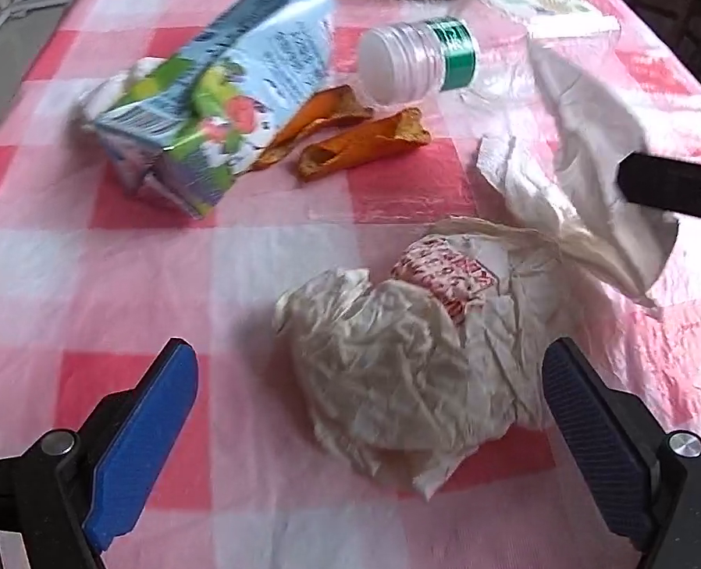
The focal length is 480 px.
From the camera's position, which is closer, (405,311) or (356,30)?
(405,311)

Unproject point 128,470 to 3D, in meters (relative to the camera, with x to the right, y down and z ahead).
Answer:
(-0.040, 0.035, 0.077)

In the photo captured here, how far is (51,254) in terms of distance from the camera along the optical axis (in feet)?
0.557

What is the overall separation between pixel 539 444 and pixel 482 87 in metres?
0.200

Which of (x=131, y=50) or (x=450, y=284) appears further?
(x=131, y=50)

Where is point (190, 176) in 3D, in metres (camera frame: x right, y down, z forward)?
(-0.056, -0.037, 0.160)

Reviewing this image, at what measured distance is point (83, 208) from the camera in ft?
0.601

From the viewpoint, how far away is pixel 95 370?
0.490 ft

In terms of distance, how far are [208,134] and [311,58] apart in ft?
0.241

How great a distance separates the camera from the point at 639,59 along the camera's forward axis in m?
0.301

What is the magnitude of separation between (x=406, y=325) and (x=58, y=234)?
0.146 m

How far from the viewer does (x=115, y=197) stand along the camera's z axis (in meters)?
0.189

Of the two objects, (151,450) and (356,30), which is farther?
(356,30)

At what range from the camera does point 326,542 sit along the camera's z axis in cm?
13.0

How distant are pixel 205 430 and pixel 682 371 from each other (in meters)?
0.186

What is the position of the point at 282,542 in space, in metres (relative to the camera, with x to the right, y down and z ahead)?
(-0.020, 0.078, 0.129)

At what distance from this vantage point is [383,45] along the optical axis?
19.6cm

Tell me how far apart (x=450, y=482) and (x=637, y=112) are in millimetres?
263

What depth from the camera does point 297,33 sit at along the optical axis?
0.190 metres

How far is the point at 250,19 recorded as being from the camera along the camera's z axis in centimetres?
18.7

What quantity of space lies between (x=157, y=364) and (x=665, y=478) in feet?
0.334

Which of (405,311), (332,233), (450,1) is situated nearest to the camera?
(405,311)

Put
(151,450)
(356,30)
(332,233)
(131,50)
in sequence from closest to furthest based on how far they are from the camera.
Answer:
(151,450)
(332,233)
(131,50)
(356,30)
